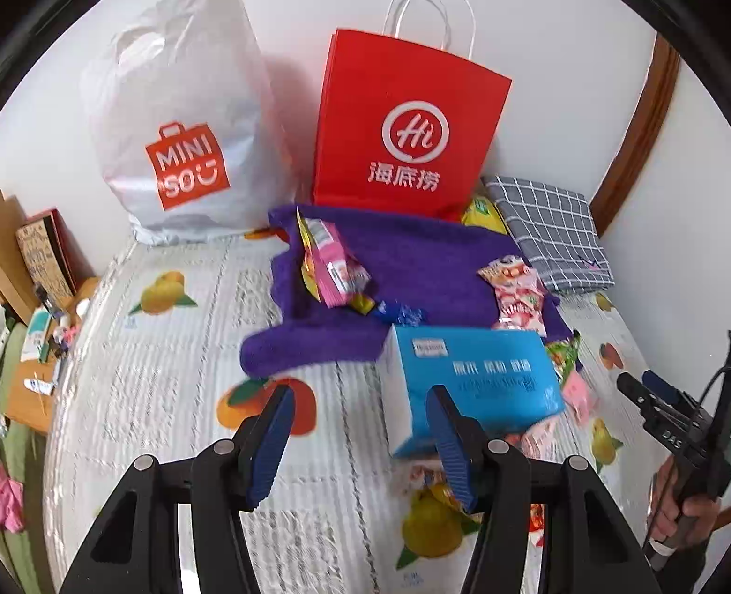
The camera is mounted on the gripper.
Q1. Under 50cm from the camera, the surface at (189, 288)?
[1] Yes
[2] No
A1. [1]

